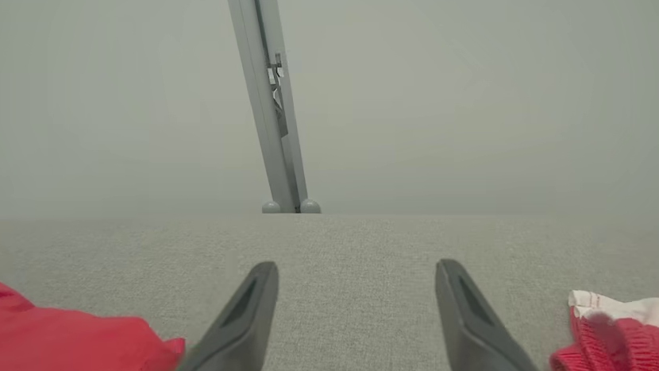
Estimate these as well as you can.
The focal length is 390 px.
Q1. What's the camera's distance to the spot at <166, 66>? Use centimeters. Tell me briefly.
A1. Seen from the camera, the spot at <166, 66> lies at a depth of 69.8 cm.

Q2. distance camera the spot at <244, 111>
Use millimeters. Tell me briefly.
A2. In this image, the depth of the spot at <244, 111> is roughly 701 mm.

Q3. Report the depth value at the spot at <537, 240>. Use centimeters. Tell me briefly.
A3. Along the camera's viewing axis, the spot at <537, 240> is 35.8 cm out.

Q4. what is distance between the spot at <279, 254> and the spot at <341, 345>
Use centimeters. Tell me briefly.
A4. Between the spot at <279, 254> and the spot at <341, 345>, the distance is 13.5 cm.

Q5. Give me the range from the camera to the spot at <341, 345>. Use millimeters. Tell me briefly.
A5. Looking through the camera, the spot at <341, 345> is about 255 mm away.

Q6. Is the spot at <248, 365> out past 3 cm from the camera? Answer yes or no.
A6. yes

